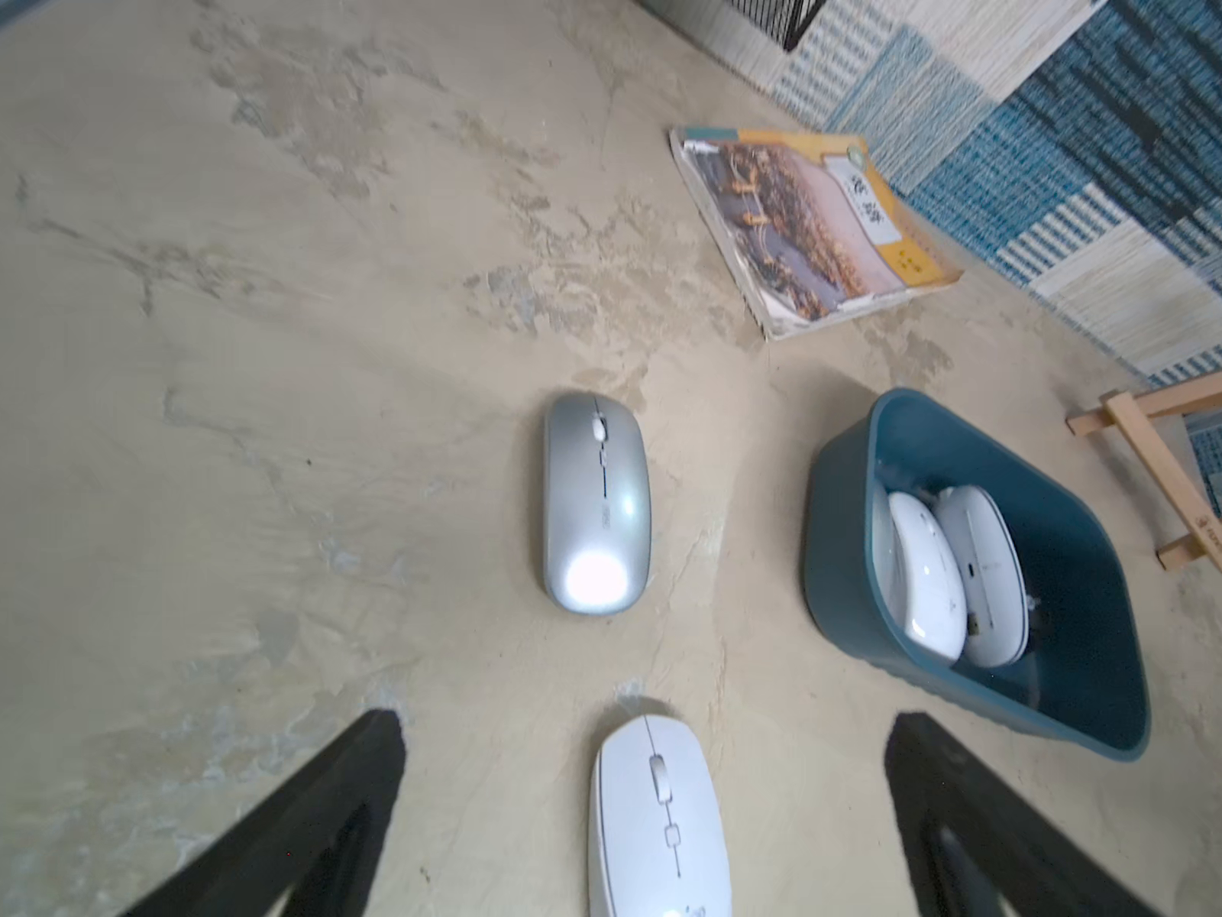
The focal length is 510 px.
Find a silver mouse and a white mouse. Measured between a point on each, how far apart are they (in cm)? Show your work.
Silver mouse: at (596, 501), depth ≈ 24.8 cm
White mouse: at (657, 818), depth ≈ 20.7 cm
Offset across the image ≈ 12.0 cm
Depth offset = 24.8 − 20.7 = 4.1 cm
Straight-line distance = √(offset across the image² + depth offset²) = √(12.0² + 4.1²) = 12.7 cm
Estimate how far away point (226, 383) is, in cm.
21.7
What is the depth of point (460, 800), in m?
0.20
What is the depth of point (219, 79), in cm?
26.0
